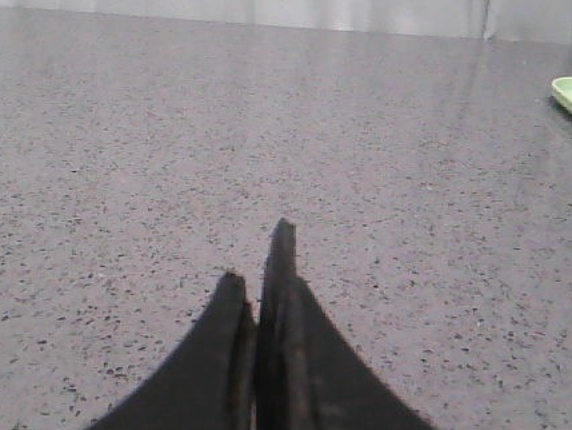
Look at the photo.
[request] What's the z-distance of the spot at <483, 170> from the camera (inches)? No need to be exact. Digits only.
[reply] 16
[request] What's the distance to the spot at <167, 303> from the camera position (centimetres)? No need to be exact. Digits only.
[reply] 26
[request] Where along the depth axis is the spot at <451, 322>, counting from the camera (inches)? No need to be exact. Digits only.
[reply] 10
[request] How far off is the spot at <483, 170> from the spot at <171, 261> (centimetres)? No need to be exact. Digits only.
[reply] 21
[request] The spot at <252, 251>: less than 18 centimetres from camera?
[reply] no
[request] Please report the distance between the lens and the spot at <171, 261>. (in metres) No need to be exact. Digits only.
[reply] 0.28
